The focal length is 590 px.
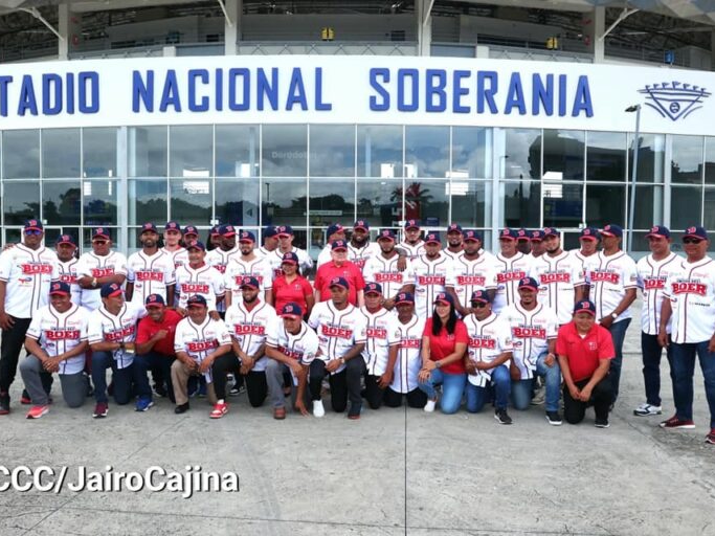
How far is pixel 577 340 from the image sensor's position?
5.95 meters

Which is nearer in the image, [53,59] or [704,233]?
[704,233]

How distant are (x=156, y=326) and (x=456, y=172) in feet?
52.6

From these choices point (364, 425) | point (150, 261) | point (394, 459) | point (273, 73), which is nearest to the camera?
point (394, 459)

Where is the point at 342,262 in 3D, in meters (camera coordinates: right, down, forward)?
(-0.18, -0.07, 7.13)

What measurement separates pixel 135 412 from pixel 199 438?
119 cm

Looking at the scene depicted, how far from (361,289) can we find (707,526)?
4.20 metres

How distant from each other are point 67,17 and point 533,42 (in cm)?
2030

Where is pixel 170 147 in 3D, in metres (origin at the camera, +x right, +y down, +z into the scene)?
(-6.53, -4.21, 20.57)

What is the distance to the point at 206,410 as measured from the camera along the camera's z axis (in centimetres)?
619

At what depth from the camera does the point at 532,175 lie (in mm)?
21280

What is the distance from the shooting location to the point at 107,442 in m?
5.12

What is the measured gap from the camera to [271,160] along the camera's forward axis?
67.3ft

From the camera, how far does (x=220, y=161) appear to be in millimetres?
20579

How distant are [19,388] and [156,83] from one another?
50.6 ft

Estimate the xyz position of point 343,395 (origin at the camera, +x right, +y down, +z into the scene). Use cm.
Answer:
(-14, 134, 624)

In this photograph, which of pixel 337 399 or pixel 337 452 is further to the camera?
pixel 337 399

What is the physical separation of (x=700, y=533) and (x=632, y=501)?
49 cm

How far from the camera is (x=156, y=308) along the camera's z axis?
6.27 meters

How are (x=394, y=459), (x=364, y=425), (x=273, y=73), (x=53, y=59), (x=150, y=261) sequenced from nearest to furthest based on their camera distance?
(x=394, y=459) → (x=364, y=425) → (x=150, y=261) → (x=273, y=73) → (x=53, y=59)

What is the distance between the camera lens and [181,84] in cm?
2005

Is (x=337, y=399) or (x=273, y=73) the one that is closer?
(x=337, y=399)

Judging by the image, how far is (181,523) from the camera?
11.9 ft
